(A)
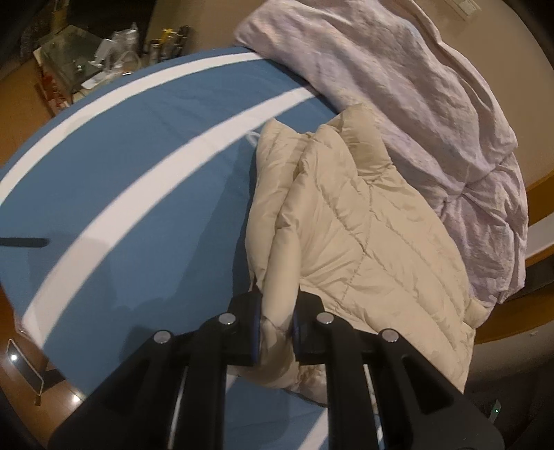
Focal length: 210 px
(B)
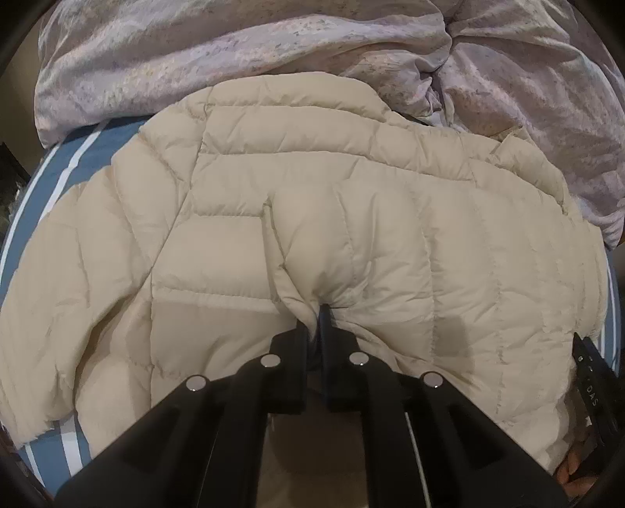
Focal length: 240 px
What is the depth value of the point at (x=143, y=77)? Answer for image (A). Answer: That's 175mm.
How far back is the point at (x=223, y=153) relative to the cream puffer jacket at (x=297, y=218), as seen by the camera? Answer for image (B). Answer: Roughly 26mm.
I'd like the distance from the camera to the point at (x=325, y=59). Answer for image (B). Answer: Somewhere near 157mm.
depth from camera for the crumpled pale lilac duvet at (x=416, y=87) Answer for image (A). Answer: Its depth is about 280mm.
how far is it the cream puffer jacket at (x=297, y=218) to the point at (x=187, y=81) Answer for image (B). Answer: Around 195mm.
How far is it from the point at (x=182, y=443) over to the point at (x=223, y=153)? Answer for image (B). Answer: Approximately 156mm.
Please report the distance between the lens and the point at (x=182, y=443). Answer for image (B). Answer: 41mm, roughly.
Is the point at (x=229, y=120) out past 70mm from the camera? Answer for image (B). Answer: Yes
